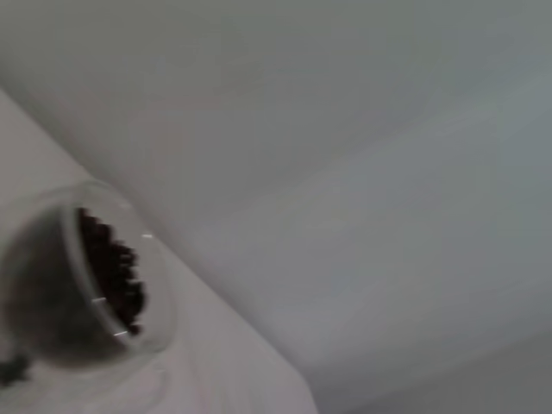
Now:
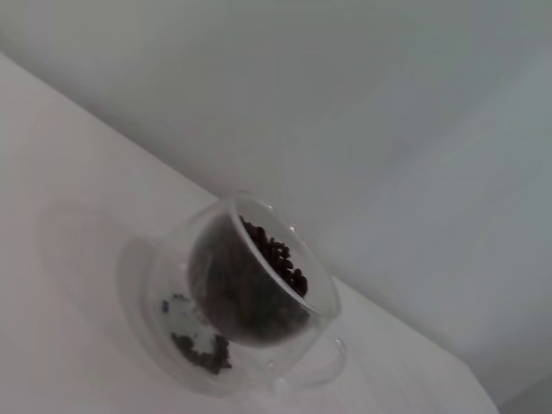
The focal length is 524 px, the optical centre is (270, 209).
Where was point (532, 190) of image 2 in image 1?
[401, 231]
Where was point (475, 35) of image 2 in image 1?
[386, 72]
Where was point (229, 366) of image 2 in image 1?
[29, 378]
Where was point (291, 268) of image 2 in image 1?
[134, 279]
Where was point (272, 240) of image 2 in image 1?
[118, 243]
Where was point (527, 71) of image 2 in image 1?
[424, 119]
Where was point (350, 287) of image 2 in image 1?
[209, 288]
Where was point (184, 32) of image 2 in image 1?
out of view
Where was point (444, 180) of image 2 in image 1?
[324, 204]
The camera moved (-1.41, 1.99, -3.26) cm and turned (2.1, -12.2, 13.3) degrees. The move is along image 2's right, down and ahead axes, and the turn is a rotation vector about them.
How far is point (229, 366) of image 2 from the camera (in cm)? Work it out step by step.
In image 1: (29, 378)
Lens distortion: small
Corrected for the turn = (29, 378) rotated by (-2.1, 12.2, -13.3) degrees = (195, 424)
Disparity in y = 424 - 366 = 58 px
Pixels from centre = 424 - 209 = 215 px
Depth = (focal length * move down - pixels from centre * move ahead) / disparity = (524 * 1.99 - 215 * (-3.26)) / 58 = (1042.76 - (-700.9)) / 58 = 1743.66 / 58 = 30.1 cm
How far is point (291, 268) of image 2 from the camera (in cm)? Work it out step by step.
In image 1: (134, 279)
Lens distortion: small
Corrected for the turn = (134, 279) rotated by (-2.1, 12.2, -13.3) degrees = (268, 312)
Disparity in y = 312 - 268 = 44 px
Pixels from centre = 312 - 209 = 103 px
Depth = (focal length * move down - pixels from centre * move ahead) / disparity = (524 * 1.99 - 103 * (-3.26)) / 44 = (1042.76 - (-335.78)) / 44 = 1378.54 / 44 = 31.3 cm
